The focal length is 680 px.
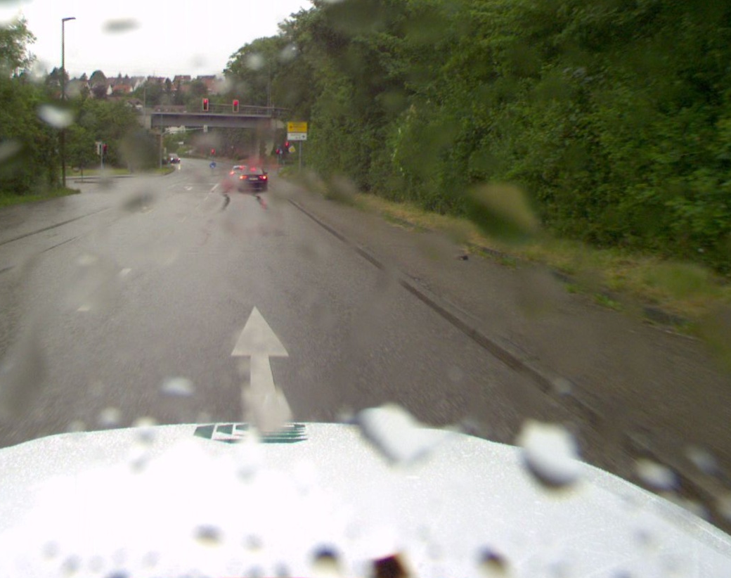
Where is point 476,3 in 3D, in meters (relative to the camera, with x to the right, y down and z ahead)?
(2.25, -5.82, 13.96)

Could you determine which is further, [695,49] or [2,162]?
[2,162]

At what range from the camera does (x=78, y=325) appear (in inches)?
251

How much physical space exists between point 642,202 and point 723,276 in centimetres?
182

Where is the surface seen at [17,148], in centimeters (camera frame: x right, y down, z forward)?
(-1595, -614, 2848)

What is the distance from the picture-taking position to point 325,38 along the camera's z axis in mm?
27966

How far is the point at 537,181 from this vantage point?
1300 cm

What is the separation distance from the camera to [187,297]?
7.84 metres

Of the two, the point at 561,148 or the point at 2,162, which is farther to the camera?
the point at 2,162

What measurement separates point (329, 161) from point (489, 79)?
22242mm

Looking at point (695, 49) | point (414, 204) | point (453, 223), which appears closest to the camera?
point (695, 49)

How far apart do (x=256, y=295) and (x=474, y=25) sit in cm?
1189

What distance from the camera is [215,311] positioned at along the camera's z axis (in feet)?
23.6

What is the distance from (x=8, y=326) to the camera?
6.19 meters

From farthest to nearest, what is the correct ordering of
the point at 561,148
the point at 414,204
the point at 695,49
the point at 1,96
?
the point at 1,96
the point at 414,204
the point at 561,148
the point at 695,49

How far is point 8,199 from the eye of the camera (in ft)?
86.4

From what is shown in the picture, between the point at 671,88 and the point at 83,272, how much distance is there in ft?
27.9

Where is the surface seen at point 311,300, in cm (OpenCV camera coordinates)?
(-66, 11, 788)

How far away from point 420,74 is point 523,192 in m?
11.4

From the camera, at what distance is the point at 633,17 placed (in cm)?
1128

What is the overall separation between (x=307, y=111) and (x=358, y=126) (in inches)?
1482

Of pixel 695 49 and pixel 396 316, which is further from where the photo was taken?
pixel 695 49

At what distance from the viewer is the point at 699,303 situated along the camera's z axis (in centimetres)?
804
